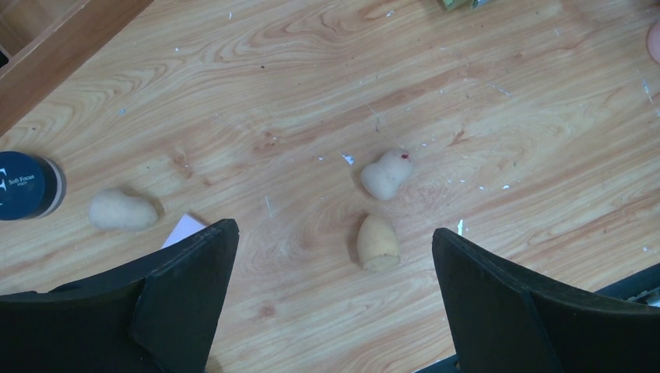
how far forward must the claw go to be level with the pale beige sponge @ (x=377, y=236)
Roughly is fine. roughly 0.08m
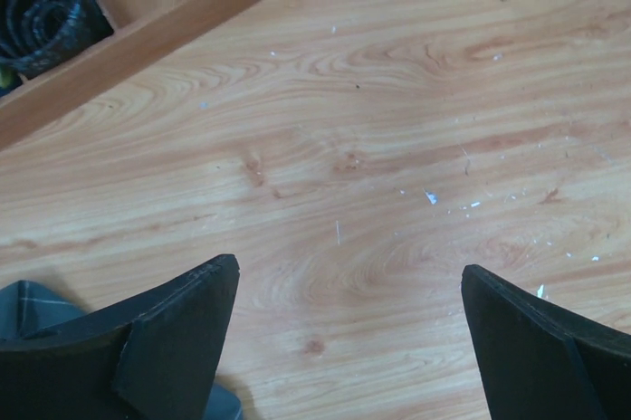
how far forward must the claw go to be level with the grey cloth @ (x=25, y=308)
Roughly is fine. roughly 0.06m
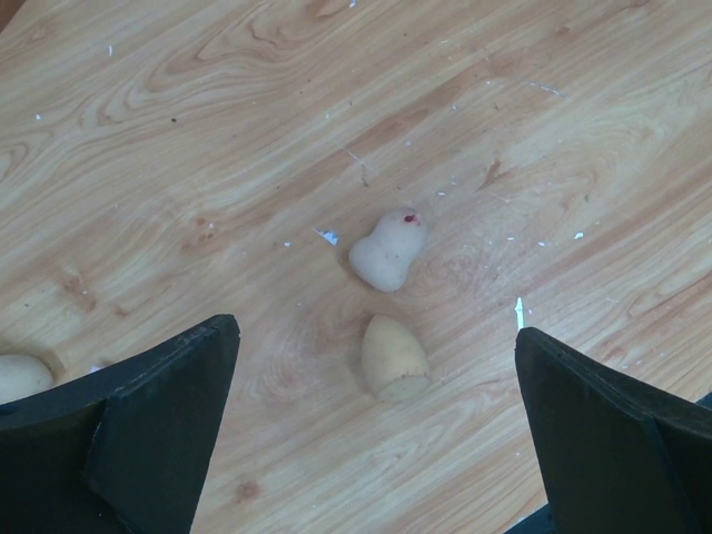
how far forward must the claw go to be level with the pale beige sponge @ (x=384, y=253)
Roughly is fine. roughly 0.11m
